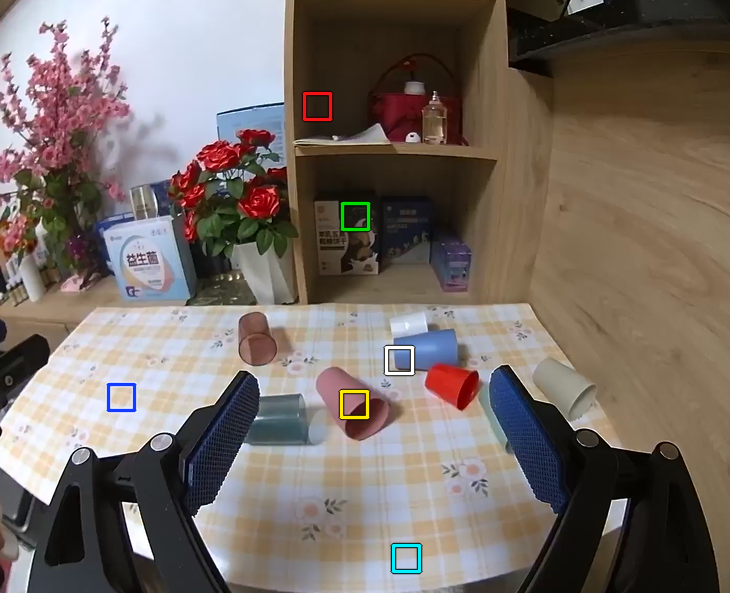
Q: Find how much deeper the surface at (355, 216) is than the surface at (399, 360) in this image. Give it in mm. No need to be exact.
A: about 323 mm
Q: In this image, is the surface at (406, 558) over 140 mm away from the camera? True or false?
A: true
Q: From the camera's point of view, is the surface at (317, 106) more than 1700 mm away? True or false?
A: false
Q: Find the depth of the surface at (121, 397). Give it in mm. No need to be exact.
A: about 453 mm
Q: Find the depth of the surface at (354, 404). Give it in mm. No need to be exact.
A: about 394 mm
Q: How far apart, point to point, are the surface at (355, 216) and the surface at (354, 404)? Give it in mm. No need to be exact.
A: about 576 mm
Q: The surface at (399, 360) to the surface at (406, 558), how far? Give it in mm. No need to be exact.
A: about 319 mm
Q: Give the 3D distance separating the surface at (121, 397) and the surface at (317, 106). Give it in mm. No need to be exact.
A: about 869 mm
